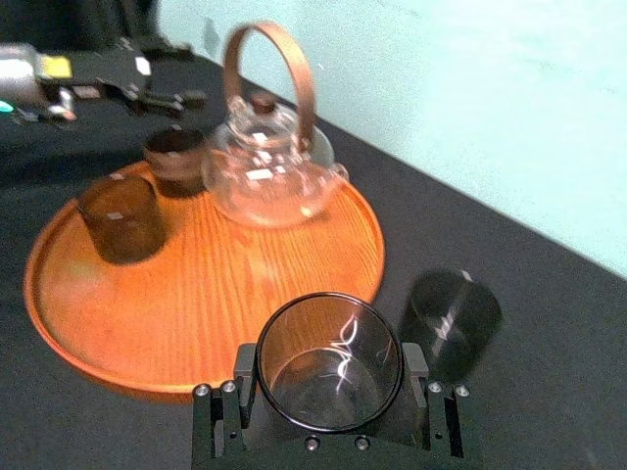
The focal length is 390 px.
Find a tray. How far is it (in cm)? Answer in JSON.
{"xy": [155, 327], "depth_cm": 31.0}
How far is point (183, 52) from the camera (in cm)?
42.9
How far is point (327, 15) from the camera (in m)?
0.542
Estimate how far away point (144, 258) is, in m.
0.365
